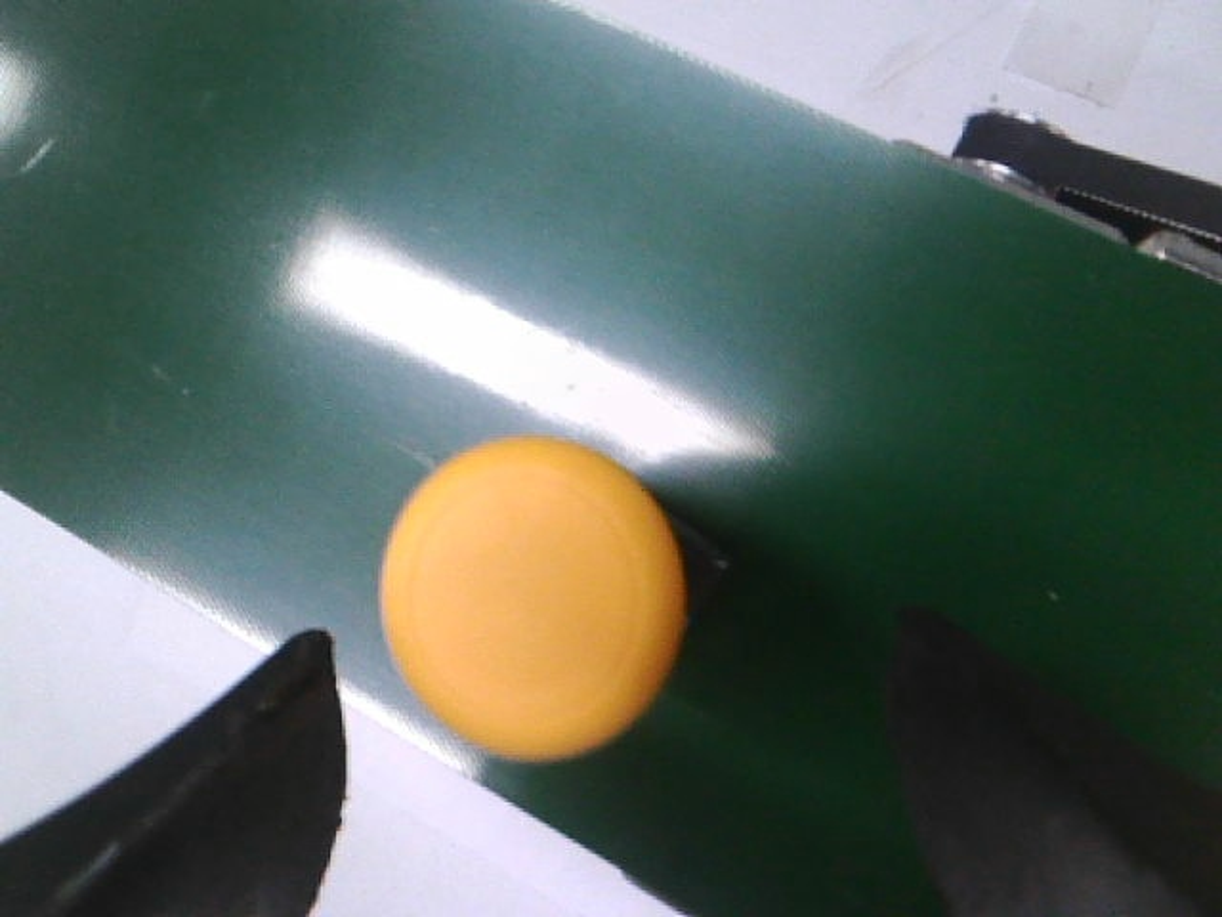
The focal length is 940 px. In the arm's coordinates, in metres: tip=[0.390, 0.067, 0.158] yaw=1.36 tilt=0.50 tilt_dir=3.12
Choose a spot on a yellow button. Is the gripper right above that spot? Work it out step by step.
Yellow button: pixel (531, 568)
Spot straight below the gripper: (632, 689)
Gap right in the image ≈ -0.013 m
Gap up in the image ≈ 0.016 m
Image right, in the arm's axes = (cos(yaw), sin(yaw)) = (cos(1.36), sin(1.36)) = (0.209, 0.978)
Image up, in the arm's axes = (-sin(yaw), cos(yaw)) = (-0.978, 0.209)
Move = gap right · image right + gap up · image up = -0.013 · (0.209, 0.978) + 0.016 · (-0.978, 0.209) = (-0.018, -0.009) m
New position = tip + move = (0.390, 0.067) + (-0.018, -0.009) = (0.372, 0.058) m
Length of the move = √((-0.018)² + (-0.009)²) = 0.02012 m
Lined up (within 0.02 m)? 0.02012 ≥ 0.02, so no
